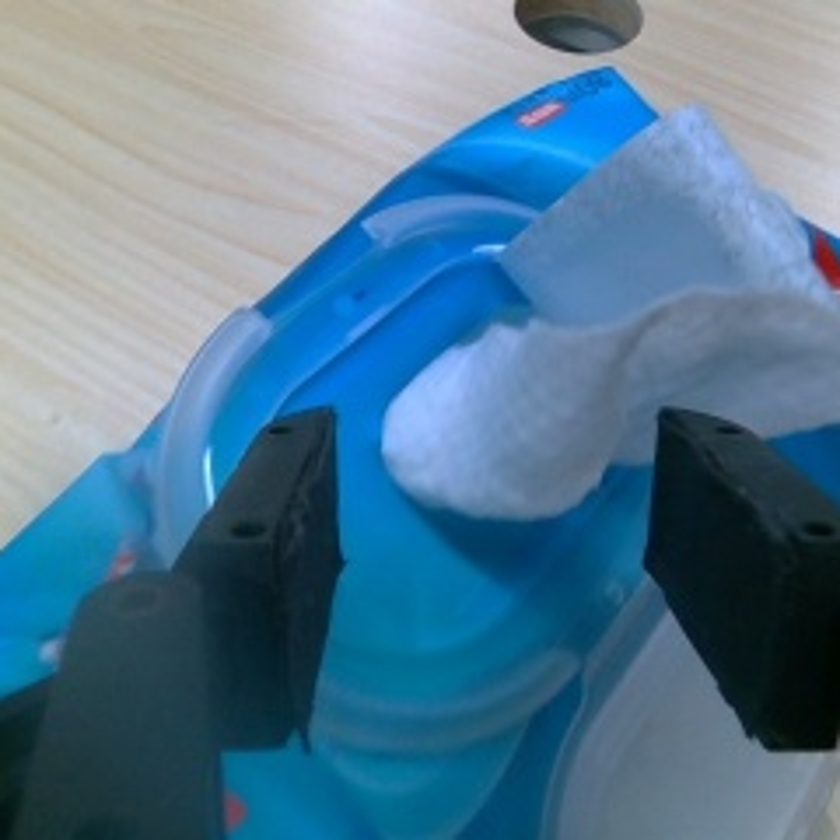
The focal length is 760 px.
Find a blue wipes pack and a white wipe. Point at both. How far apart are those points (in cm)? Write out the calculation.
Blue wipes pack: pixel (509, 666), depth ≈ 12.1 cm
White wipe: pixel (691, 313), depth ≈ 9.2 cm
Gap across the image ≈ 5.5 cm
Depth gap = 12.1 − 9.2 = 2.9 cm
Distance = √(gap across the image² + depth gap²) = √(5.5² + 2.9²) = 6.2 cm
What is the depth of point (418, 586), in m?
0.119
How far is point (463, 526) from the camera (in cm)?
12.2
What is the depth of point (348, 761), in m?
0.119
